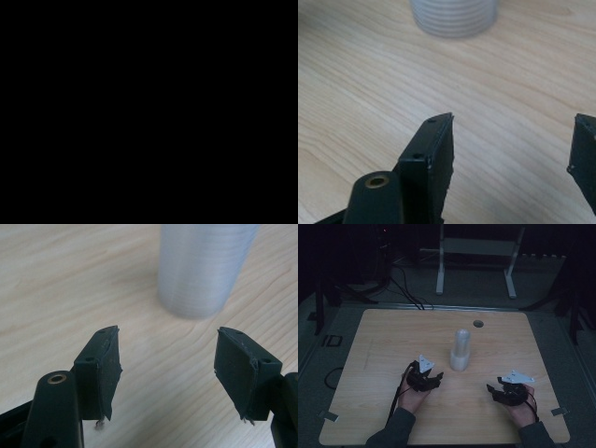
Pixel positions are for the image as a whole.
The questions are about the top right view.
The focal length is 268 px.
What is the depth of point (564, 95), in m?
0.182
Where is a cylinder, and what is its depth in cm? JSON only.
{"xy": [453, 5], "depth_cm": 18.7}
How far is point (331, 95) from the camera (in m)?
0.178
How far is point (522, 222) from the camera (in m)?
0.136
